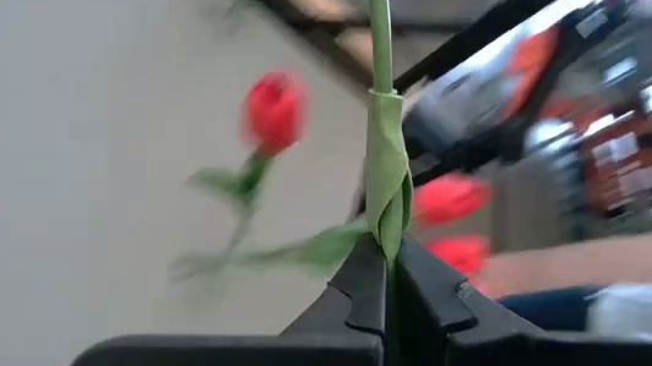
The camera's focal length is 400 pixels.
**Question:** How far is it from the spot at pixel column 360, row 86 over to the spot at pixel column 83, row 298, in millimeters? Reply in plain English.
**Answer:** That's roughly 542 millimetres.

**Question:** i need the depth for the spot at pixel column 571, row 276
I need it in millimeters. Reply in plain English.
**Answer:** Close to 1674 millimetres.

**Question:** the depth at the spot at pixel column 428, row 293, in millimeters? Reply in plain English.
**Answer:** The spot at pixel column 428, row 293 sits about 70 millimetres away.

